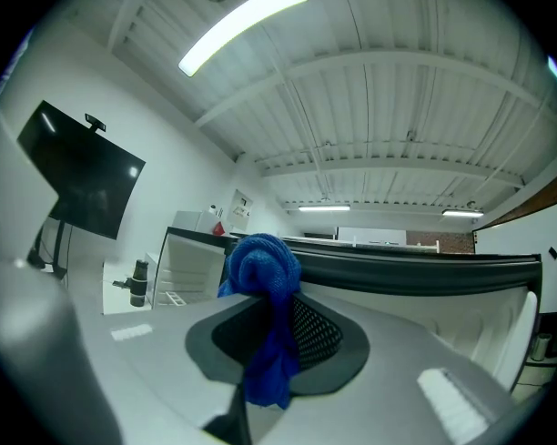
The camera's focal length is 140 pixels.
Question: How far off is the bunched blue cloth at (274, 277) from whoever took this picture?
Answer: approximately 0.093 m

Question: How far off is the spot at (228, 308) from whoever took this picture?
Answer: approximately 0.069 m

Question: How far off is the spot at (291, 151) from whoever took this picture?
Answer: approximately 2.177 m

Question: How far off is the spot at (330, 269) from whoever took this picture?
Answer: approximately 0.100 m

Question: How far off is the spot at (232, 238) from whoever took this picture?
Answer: approximately 0.160 m

